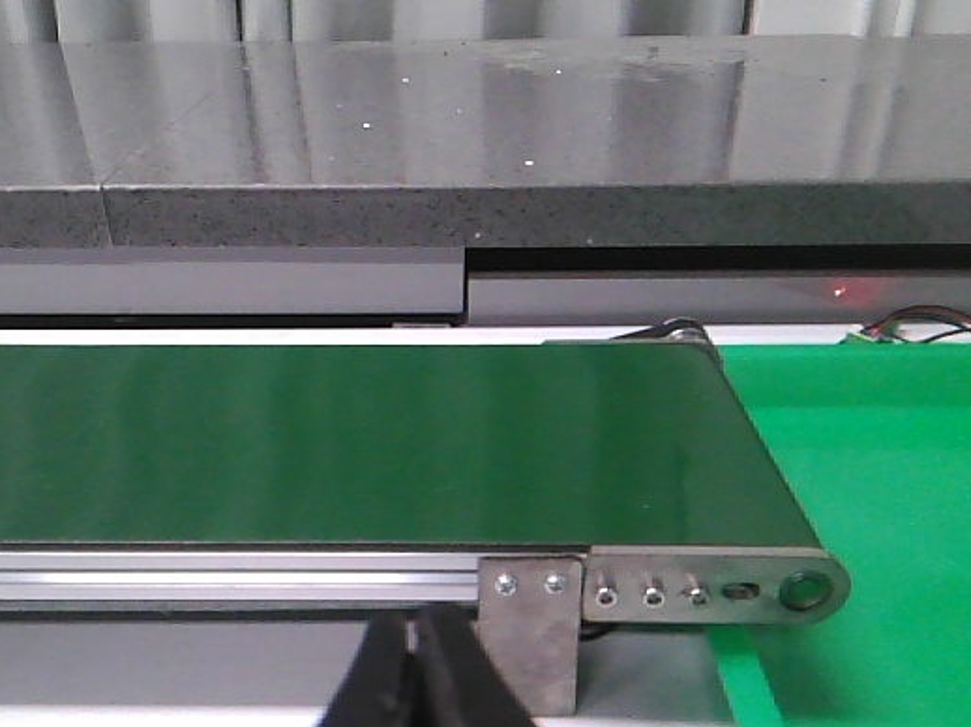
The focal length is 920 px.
Prompt: How far are the gripper fingertips from the green tray near (893, 621), in cm?
Response: 30.4

